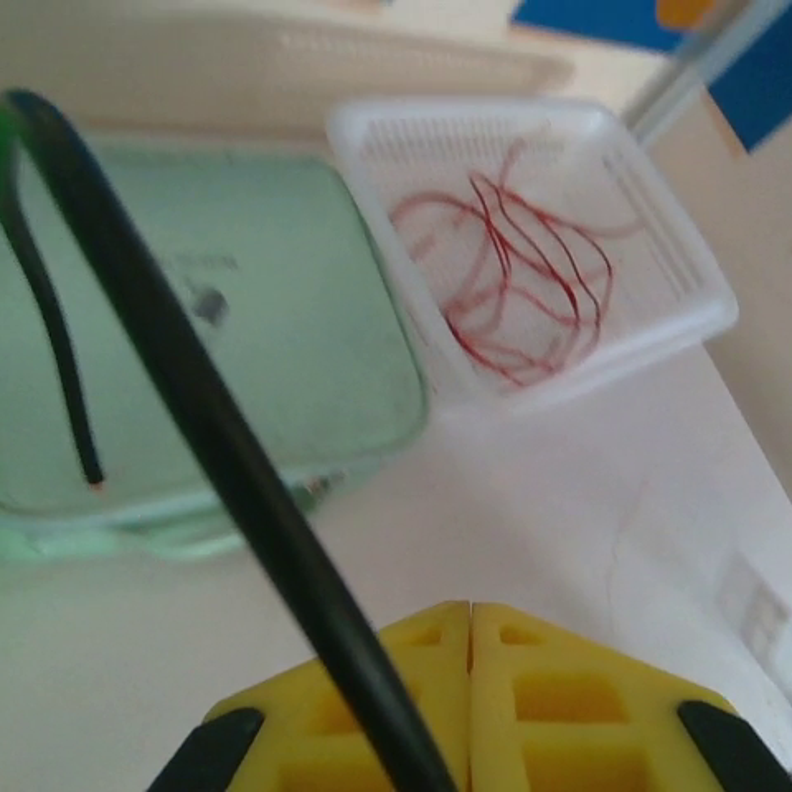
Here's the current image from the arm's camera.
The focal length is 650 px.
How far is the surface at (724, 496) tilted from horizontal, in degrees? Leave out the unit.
0

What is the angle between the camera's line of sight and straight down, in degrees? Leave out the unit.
35

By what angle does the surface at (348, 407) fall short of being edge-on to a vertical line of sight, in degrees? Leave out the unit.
86

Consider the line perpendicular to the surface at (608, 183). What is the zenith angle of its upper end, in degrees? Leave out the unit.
76

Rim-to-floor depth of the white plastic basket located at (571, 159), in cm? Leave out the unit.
9.6

